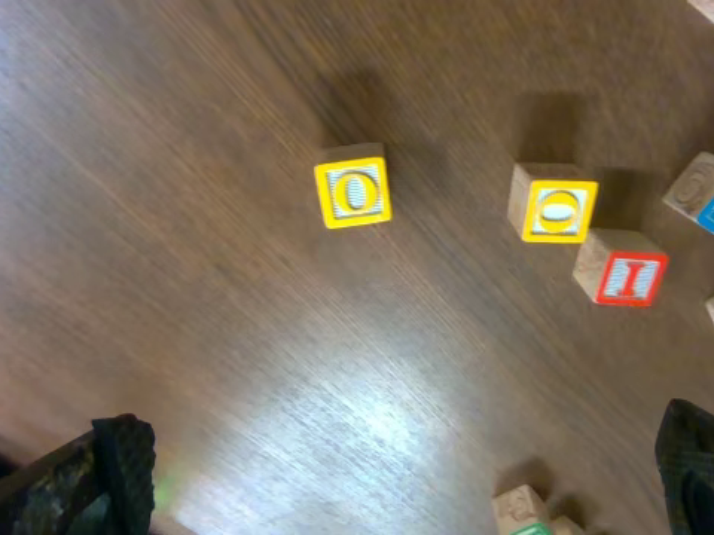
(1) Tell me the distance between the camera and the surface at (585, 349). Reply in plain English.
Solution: In camera coordinates, the surface at (585, 349) has a depth of 28.9 centimeters.
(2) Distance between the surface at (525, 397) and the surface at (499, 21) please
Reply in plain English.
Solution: From the surface at (525, 397) to the surface at (499, 21) it is 22.1 centimeters.
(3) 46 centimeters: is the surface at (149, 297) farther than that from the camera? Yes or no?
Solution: no
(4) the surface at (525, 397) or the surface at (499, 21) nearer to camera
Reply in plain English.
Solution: In the depth comparison of the surface at (525, 397) and the surface at (499, 21), the closer one is the surface at (499, 21).
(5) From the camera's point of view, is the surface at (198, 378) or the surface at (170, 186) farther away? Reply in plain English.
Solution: As for the surface at (170, 186) and the surface at (198, 378), the farther away is the surface at (198, 378).
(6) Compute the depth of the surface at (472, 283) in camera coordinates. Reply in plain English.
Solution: The photo places the surface at (472, 283) at a depth of 27.0 centimeters.
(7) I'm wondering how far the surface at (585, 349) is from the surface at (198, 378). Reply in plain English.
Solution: The distance separating the surface at (198, 378) and the surface at (585, 349) is roughly 24.0 centimeters.
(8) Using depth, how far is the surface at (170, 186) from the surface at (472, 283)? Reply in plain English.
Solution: The actual distance between the surface at (170, 186) and the surface at (472, 283) is close to 16.8 centimeters.
